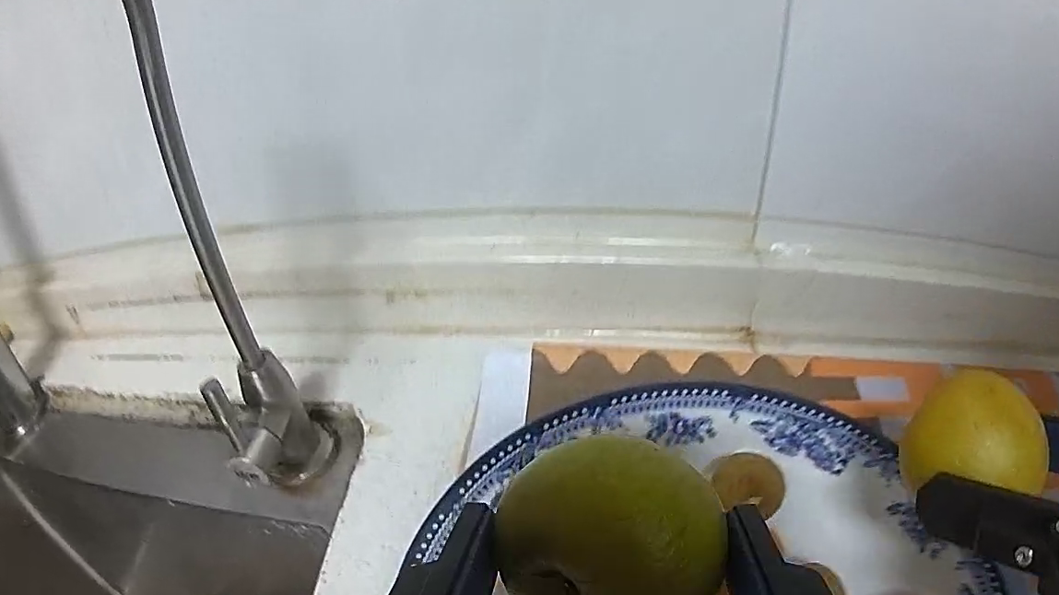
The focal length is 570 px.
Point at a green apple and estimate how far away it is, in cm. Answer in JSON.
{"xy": [610, 548], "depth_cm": 9.2}
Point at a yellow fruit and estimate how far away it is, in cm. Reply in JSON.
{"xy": [974, 428], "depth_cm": 13.1}
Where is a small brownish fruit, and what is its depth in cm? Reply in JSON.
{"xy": [747, 481], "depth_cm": 19.2}
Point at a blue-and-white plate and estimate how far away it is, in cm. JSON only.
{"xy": [810, 434], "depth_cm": 22.6}
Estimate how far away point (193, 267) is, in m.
0.26
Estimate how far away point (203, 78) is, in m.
0.20
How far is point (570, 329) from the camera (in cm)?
28.2
